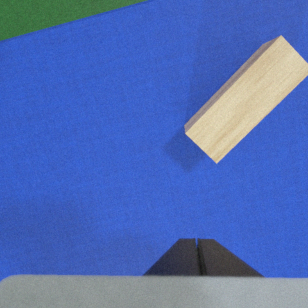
**Question:** Are my fingertips within 9 inches of the block?
**Answer:** yes

